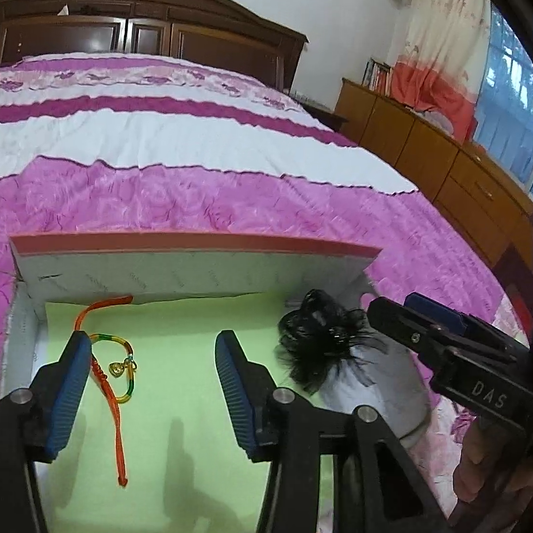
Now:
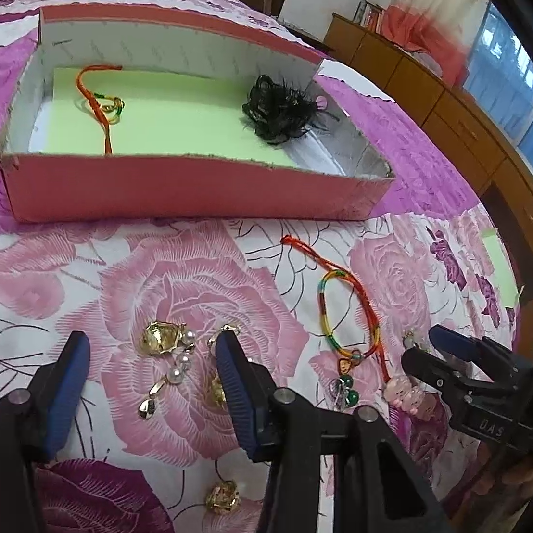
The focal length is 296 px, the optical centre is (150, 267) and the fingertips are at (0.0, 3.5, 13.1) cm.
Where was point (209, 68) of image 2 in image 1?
[244, 284]
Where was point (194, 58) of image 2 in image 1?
[227, 278]
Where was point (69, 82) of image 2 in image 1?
[65, 321]
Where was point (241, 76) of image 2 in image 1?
[283, 284]
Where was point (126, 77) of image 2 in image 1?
[139, 309]
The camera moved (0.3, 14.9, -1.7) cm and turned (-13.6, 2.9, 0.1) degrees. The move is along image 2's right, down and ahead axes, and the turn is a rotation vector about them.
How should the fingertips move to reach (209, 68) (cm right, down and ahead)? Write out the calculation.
Same point in image 1: (244, 284)
Lens distortion: too large to triangulate
Depth ≈ 22.6 cm
Right of the camera ≈ 5.4 cm
Down from the camera ≈ -18.4 cm
Offset = (right, down, depth) − fingertips = (5.4, -18.4, 22.6) − (0.0, 3.5, 13.1) = (5.4, -21.9, 9.5) cm
If I closed now, would that point be between the fingertips? no
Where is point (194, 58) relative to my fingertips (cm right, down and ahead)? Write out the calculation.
Same point in image 1: (227, 278)
Lens distortion: too large to triangulate
Depth ≈ 21.6 cm
Right of the camera ≈ 4.0 cm
Down from the camera ≈ -18.7 cm
Offset = (right, down, depth) − fingertips = (4.0, -18.7, 21.6) − (0.0, 3.5, 13.1) = (4.0, -22.2, 8.5) cm
If I closed now, would that point be between the fingertips? no
